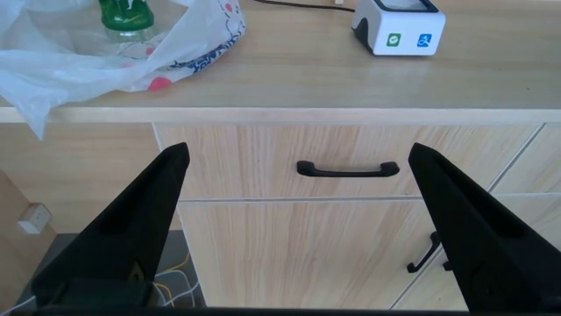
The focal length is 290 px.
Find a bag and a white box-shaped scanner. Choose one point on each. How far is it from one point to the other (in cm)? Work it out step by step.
Bag: pixel (63, 64), depth ≈ 27.4 cm
White box-shaped scanner: pixel (398, 25), depth ≈ 38.9 cm
Offset across the image ≈ 37.8 cm
Depth offset = 38.9 − 27.4 = 11.5 cm
Straight-line distance = √(offset across the image² + depth offset²) = √(37.8² + 11.5²) = 39.5 cm
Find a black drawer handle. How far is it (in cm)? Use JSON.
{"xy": [307, 169], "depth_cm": 35.5}
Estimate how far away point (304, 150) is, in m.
0.350
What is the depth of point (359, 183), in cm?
39.6
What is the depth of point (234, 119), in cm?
30.9
